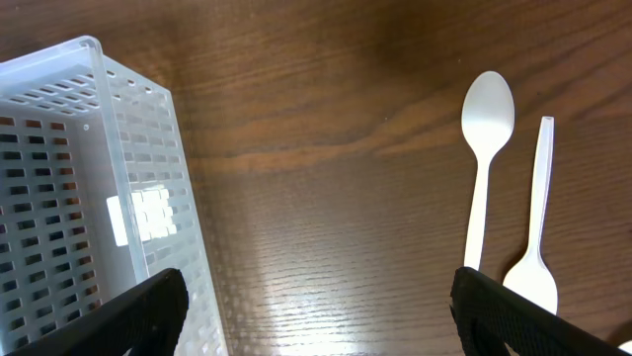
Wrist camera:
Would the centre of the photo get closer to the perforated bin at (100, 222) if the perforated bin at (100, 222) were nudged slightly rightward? yes
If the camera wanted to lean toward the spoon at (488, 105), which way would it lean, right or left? right
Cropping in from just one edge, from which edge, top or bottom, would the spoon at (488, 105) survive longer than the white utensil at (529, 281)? bottom
